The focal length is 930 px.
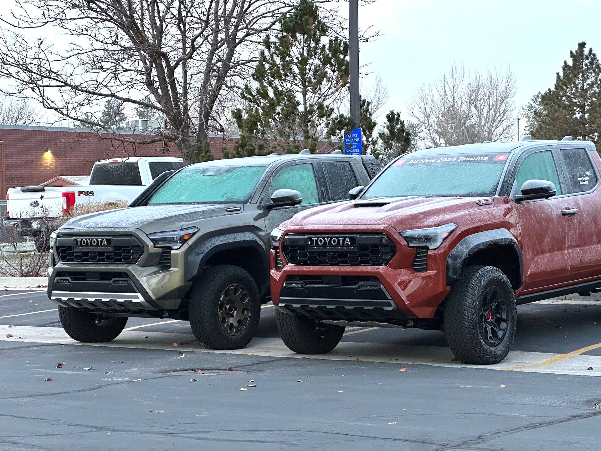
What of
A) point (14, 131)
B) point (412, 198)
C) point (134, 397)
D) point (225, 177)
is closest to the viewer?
point (134, 397)

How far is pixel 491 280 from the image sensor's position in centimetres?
797

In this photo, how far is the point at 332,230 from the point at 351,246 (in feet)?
0.75

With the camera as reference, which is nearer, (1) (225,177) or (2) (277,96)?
(1) (225,177)

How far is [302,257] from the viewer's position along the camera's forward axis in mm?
8273

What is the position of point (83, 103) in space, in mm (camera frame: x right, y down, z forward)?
(-5660, -3166, 24203)

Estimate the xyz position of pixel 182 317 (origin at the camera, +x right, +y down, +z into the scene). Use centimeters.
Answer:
(-119, 93, 941)

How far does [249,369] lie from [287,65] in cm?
950

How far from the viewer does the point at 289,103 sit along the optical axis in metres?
16.8

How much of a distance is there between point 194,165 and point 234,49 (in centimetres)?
1480

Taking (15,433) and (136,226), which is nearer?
(15,433)

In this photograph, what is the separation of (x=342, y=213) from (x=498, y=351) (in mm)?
1828

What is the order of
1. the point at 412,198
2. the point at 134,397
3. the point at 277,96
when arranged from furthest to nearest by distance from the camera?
the point at 277,96
the point at 412,198
the point at 134,397

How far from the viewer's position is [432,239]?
305 inches

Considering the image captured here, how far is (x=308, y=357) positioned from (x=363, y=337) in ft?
4.97

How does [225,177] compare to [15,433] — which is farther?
[225,177]

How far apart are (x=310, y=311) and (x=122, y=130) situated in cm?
3112

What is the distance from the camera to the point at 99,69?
23984 millimetres

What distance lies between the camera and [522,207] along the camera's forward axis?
8633 mm

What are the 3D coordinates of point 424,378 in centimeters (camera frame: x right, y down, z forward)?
(101, 125, 758)

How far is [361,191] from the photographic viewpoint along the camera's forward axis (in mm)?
9570

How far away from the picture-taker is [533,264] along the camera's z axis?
8688 mm

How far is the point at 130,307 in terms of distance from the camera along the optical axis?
8.97m
